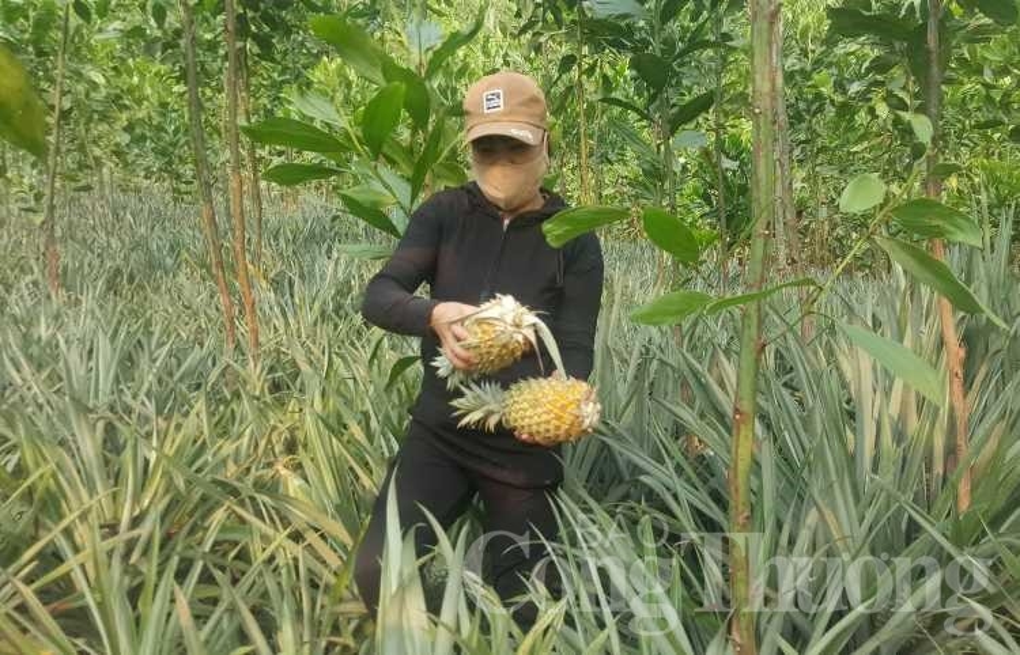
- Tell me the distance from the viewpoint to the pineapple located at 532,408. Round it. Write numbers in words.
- Two hundred sixty-seven centimetres.
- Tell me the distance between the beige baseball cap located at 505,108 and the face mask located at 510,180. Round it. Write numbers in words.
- Fifteen centimetres.
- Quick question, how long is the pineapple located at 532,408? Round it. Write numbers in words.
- Twenty-nine centimetres.
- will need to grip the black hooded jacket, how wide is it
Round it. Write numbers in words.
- Fifty-one centimetres.
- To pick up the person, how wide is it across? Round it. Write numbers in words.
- Forty-nine centimetres.
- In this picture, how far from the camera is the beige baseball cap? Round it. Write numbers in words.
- Two hundred eighty-eight centimetres.
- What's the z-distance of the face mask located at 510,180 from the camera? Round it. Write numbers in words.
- Two hundred ninety-three centimetres.
